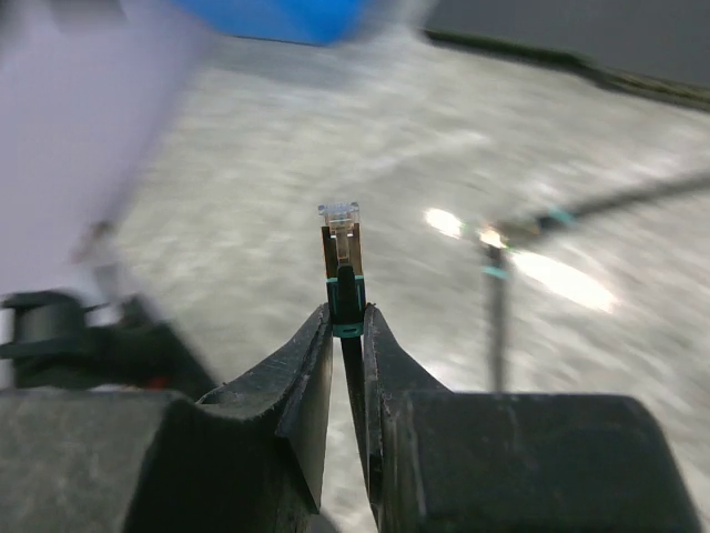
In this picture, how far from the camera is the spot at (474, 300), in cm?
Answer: 31.0 centimeters
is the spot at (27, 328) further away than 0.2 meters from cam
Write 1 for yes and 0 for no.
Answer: 1
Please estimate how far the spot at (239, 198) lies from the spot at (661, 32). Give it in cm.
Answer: 40.0 centimeters
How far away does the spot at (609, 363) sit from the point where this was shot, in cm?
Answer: 25.5 centimeters
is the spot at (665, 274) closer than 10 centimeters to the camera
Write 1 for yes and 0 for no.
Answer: 0
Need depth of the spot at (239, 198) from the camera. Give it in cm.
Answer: 49.1 centimeters
